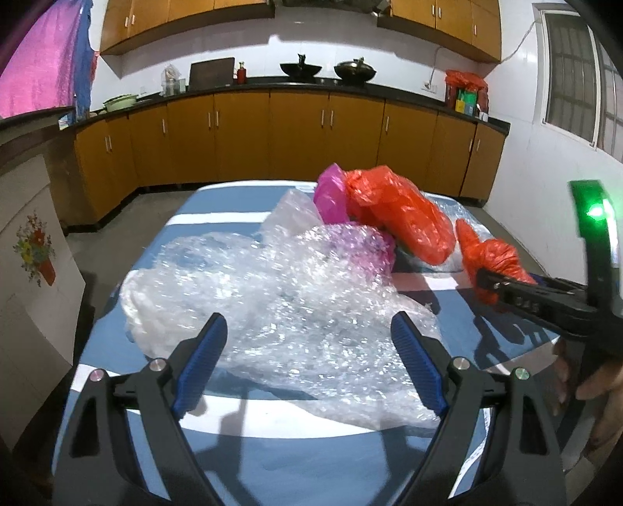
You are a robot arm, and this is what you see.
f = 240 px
Question: Point to the larger red bag, then give the depth in centimeters.
Answer: (396,214), 19.7 centimetres

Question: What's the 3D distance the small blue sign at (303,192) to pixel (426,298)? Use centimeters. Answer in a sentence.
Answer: I can't find the small blue sign in this picture.

Question: Depth of the pink bag at (330,195) from the viewer? Use centimeters. Tell me briefly.
Answer: Depth: 23.3 centimetres.

